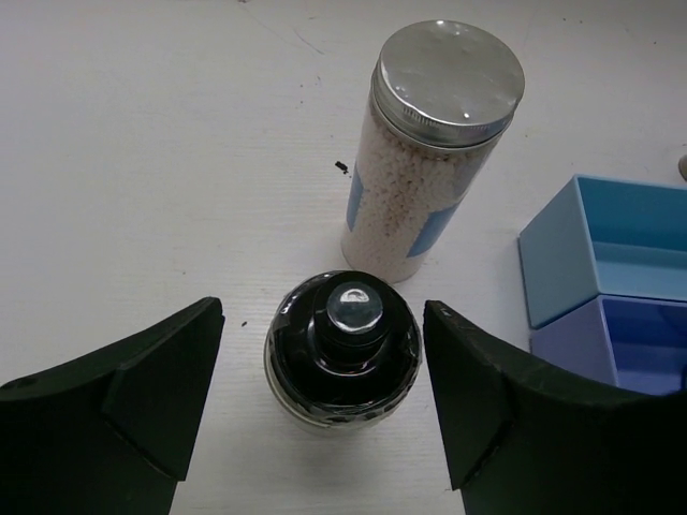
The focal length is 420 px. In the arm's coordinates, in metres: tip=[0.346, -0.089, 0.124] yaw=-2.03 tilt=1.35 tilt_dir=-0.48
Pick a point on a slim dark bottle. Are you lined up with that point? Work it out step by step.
Slim dark bottle: at (341, 346)
Going straight down, the gripper lands at: (320, 308)
Gap right in the picture ≈ 0.006 m
Gap up in the picture ≈ -0.018 m
Picture right, in the arm's axes = (cos(yaw), sin(yaw)) = (cos(-2.03), sin(-2.03)) = (-0.443, -0.896)
Picture up, in the arm's axes = (-sin(yaw), cos(yaw)) = (0.896, -0.443)
Move = gap right * picture right + gap up * picture up = 0.006 * (-0.443, -0.896) + (-0.018) * (0.896, -0.443) = (-0.019, 0.003) m
Goal = tip + move = (0.346, -0.089) + (-0.019, 0.003) = (0.327, -0.086) m
Length of the move = sqrt((-0.019)^2 + 0.003^2) = 0.019 m
Lined up (within 0.02 m)? 0.019 < 0.02, so yes
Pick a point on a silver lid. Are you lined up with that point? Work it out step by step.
Silver lid: at (447, 79)
Going straight down, the gripper lands at: (320, 308)
Gap right in the picture ≈ 0.042 m
Gap up in the picture ≈ 0.079 m
Picture right, in the arm's axes = (cos(yaw), sin(yaw)) = (cos(-2.03), sin(-2.03)) = (-0.443, -0.896)
Picture up, in the arm's axes = (-sin(yaw), cos(yaw)) = (0.896, -0.443)
Move = gap right * picture right + gap up * picture up = 0.042 * (-0.443, -0.896) + 0.079 * (0.896, -0.443) = (0.052, -0.073) m
Goal = tip + move = (0.346, -0.089) + (0.052, -0.073) = (0.398, -0.162) m
Length of the move = sqrt(0.052^2 + (-0.073)^2) = 0.090 m
Lined up (within 0.02 m)? 0.090 >= 0.02, so no
